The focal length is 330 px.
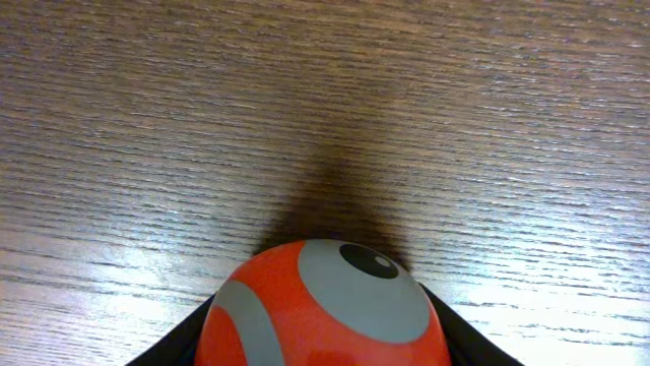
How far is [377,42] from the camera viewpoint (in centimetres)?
7.9

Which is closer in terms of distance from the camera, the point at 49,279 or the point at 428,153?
the point at 428,153

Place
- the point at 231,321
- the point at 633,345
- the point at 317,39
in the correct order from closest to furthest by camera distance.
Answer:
the point at 231,321, the point at 317,39, the point at 633,345

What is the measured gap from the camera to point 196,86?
86 mm

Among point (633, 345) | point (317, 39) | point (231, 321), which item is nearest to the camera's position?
point (231, 321)

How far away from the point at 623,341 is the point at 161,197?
14.7cm

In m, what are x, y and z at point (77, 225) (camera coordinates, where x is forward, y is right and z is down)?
(0.103, -0.079, 0.013)

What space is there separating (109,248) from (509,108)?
0.407ft

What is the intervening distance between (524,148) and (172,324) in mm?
122

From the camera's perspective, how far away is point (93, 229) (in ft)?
0.337

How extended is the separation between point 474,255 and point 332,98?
0.199 ft

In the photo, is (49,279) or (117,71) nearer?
(117,71)

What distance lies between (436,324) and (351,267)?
2.1 centimetres

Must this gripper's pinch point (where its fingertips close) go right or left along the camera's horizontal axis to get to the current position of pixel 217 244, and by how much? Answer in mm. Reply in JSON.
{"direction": "left", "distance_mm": 33}

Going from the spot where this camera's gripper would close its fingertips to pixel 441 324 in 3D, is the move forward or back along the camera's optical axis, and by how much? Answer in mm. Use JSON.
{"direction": "back", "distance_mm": 27}

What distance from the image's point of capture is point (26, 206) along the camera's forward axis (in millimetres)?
102

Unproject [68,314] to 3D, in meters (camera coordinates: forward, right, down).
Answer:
(0.116, -0.092, 0.046)

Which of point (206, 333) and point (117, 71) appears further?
point (117, 71)

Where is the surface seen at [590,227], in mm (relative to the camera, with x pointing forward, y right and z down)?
(90, 73, 12)

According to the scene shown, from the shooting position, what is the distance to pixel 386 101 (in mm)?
83

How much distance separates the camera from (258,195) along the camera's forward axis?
3.73 inches

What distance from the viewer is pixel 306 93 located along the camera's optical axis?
0.084m

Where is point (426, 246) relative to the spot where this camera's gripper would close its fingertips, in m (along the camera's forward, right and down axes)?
(0.001, 0.030, -0.016)

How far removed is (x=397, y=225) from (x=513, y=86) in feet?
0.150

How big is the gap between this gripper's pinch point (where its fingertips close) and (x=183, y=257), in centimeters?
4.6

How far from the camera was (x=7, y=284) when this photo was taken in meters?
0.113

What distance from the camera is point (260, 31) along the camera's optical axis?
0.263ft
